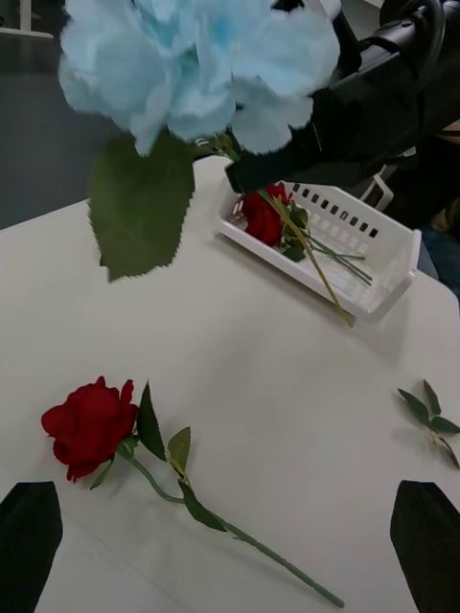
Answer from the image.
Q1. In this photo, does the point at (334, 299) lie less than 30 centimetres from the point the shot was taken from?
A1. No

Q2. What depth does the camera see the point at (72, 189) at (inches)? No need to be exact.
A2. Maybe 81 inches.

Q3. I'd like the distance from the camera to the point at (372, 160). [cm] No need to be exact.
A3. Depth: 25 centimetres.

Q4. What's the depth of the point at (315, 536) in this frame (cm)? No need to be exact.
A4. Roughly 37 centimetres from the viewpoint.

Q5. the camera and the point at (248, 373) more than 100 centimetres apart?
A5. No

